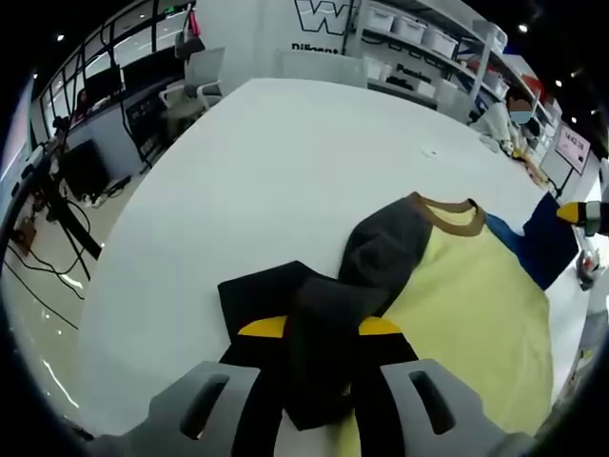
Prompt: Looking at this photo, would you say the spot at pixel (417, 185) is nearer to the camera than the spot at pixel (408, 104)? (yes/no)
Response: yes

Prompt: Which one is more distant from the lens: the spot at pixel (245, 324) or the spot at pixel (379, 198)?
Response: the spot at pixel (379, 198)

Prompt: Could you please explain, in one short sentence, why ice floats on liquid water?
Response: Ice floats because it is less dense than liquid water.

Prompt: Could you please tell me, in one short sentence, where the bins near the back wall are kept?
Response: The bins are on the shelves of a rack.

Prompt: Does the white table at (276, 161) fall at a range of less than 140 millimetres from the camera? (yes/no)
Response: no

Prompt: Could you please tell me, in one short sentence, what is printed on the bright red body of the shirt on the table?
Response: The body of the shirt is actually yellow, not red, and no print can be seen on it.

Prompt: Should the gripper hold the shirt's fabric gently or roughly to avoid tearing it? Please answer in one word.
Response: Gently

